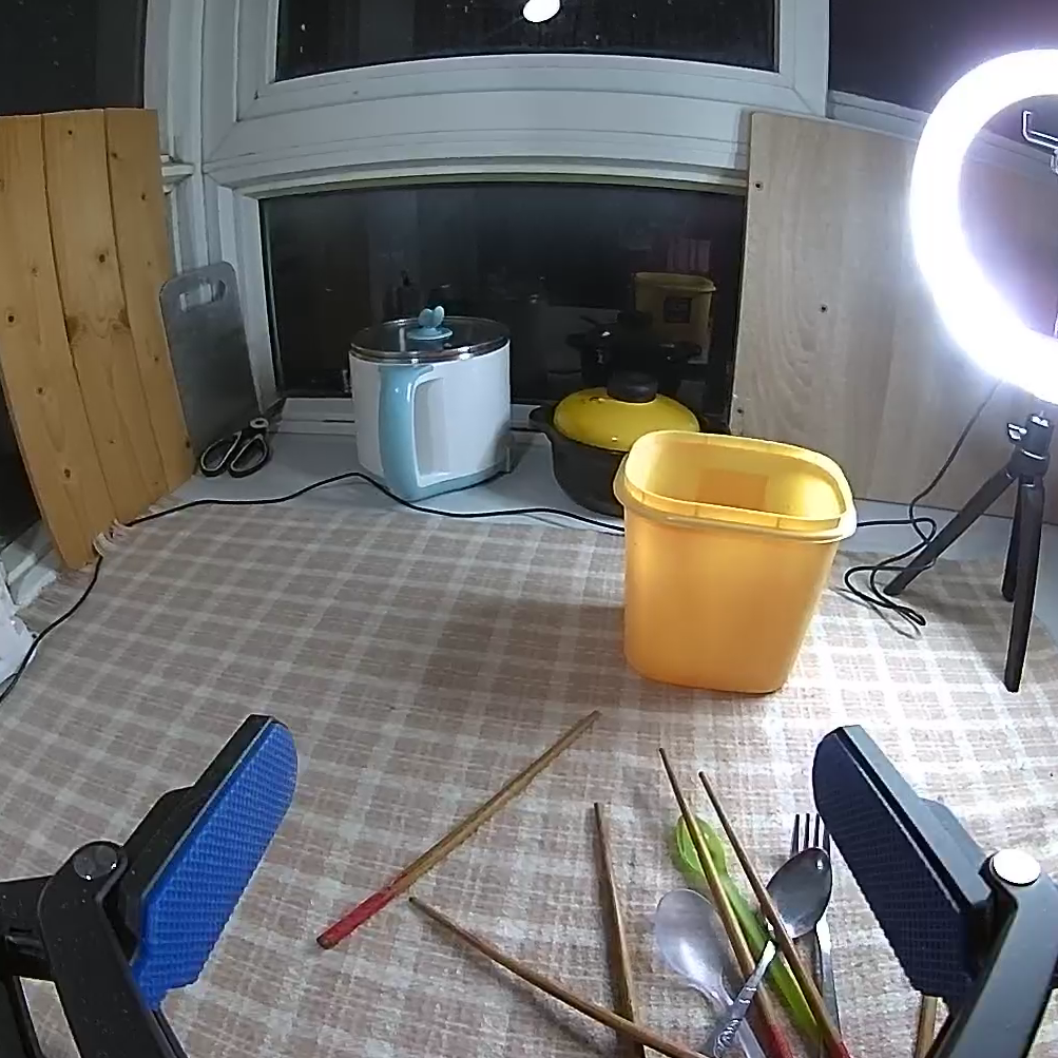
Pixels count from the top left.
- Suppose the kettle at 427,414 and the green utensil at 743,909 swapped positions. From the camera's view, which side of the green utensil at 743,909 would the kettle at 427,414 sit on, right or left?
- right
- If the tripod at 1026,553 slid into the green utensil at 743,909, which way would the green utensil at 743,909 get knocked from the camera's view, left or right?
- left
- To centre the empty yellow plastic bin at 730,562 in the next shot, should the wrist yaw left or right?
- right
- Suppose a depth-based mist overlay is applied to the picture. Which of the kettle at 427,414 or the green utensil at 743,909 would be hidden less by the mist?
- the green utensil
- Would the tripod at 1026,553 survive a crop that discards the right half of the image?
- no
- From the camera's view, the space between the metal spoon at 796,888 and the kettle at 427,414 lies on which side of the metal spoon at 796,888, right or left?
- left
